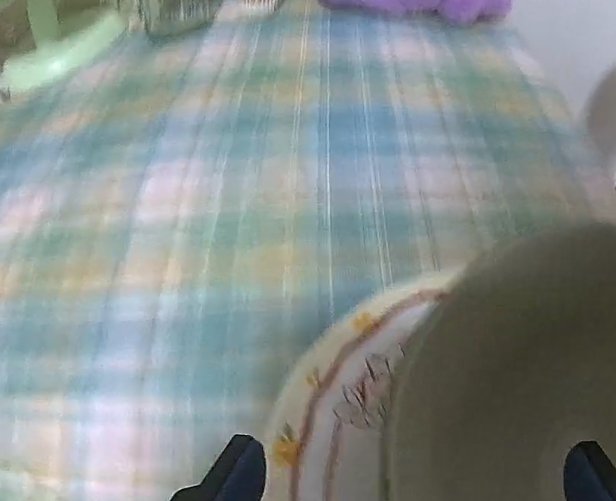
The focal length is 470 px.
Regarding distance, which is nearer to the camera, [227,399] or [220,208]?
[227,399]

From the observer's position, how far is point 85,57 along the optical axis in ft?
1.496

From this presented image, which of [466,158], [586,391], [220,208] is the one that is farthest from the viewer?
[466,158]

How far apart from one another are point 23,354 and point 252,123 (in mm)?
233

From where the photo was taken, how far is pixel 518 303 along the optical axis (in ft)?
0.374

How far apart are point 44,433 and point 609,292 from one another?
0.270 meters

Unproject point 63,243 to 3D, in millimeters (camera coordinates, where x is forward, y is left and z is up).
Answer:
(292, 171, 10)

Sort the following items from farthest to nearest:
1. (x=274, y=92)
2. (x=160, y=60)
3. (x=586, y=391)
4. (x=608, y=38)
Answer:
(x=608, y=38) → (x=160, y=60) → (x=274, y=92) → (x=586, y=391)

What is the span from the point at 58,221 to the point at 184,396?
17.5 cm

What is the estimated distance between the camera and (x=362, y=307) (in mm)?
203

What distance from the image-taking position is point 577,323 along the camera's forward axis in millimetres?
117

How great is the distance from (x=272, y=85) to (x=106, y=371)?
10.64 inches

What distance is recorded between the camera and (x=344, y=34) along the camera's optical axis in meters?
0.453

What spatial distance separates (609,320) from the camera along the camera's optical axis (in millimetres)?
115

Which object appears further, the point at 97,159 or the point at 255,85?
the point at 255,85

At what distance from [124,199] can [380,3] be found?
1.153ft

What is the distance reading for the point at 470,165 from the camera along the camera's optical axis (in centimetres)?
32.1

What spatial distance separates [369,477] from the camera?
152 mm

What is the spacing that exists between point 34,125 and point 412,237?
37.7cm

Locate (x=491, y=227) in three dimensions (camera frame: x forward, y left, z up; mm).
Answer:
(283, -117, 16)

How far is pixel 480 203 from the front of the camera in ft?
0.972

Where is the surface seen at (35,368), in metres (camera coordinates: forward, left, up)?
(0.236, 0.166, -0.061)

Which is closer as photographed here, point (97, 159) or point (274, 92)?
point (97, 159)
